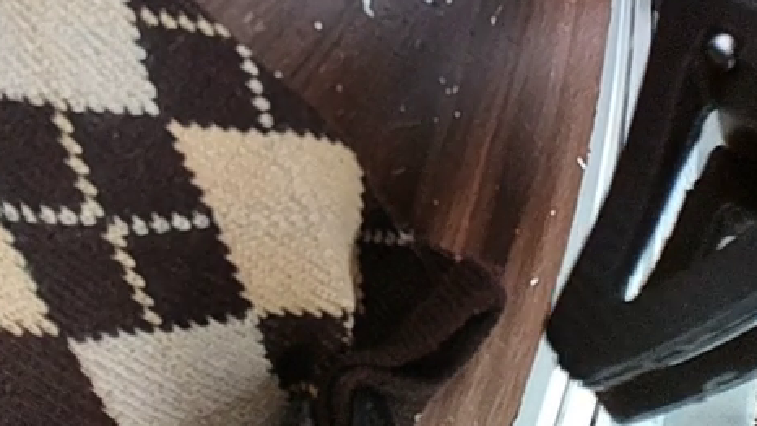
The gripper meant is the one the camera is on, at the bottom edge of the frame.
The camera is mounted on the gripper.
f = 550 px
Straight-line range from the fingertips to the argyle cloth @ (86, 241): 5.6cm.
